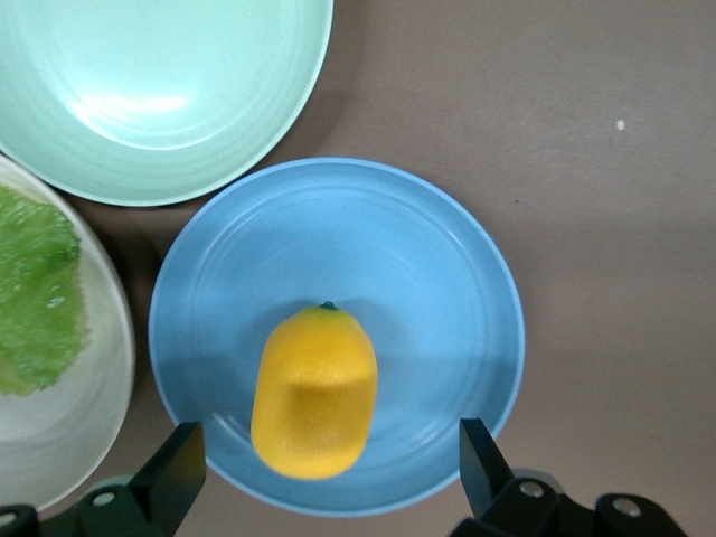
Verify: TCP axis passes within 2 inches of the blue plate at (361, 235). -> no
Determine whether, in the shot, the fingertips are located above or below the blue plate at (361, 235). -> In the shot, the fingertips are below the blue plate at (361, 235).
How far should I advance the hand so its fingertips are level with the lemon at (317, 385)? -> Roughly 2.6 centimeters.
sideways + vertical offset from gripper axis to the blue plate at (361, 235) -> Move the gripper 1.2 centimeters right and 7.0 centimeters up.
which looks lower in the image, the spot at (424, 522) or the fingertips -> In the image, the spot at (424, 522) appears lower than the fingertips.
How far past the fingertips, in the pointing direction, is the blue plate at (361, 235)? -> 7.3 centimeters in the pointing direction.
